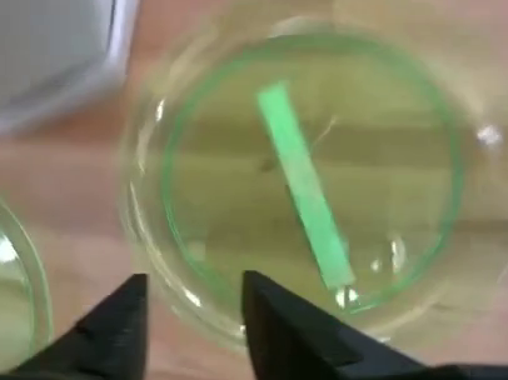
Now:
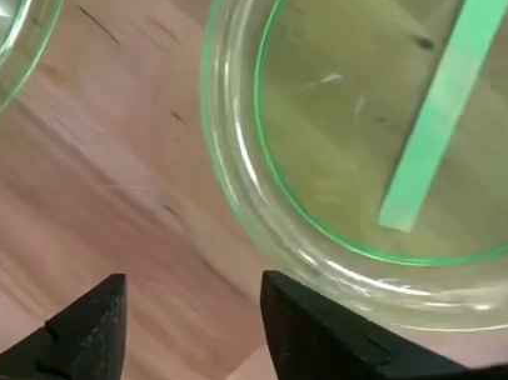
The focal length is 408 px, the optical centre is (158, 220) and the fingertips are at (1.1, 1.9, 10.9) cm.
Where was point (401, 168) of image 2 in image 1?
[313, 246]
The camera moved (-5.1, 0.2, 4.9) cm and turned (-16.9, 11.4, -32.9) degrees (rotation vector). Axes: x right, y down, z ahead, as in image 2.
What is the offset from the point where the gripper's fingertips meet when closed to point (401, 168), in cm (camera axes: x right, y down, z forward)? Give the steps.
Same point in image 1: (313, 246)
Lens distortion: small
With the camera's turn undone = (313, 246) rotated by (16.9, -11.4, 32.9) degrees = (225, 187)
Disparity in x = 225 - 401 = -176 px
Pixels from centre = 225 - 158 = 67 px
Depth = (focal length * move right - pixels from centre * move ahead) / disparity = (408 * (-5.1) - 67 * 4.9) / (-176) = (-2080.8 - 328.3) / (-176) = -2409.1 / (-176) = 13.7 cm
Right of the camera = (x - centre x) * depth / focal length = (401 - 158) * 13.7 / 408 = 8.2 cm
Down from the camera = (y - centre y) * depth / focal length = (168 - 220) * 13.7 / 408 = -1.7 cm
From the fingertips = (right, down, depth) - fingertips = (8.2, -1.7, 13.7) - (1.1, 1.9, 10.9) = (7.1, -3.6, 2.8) cm
If I closed now, would that point be between the fingertips? no
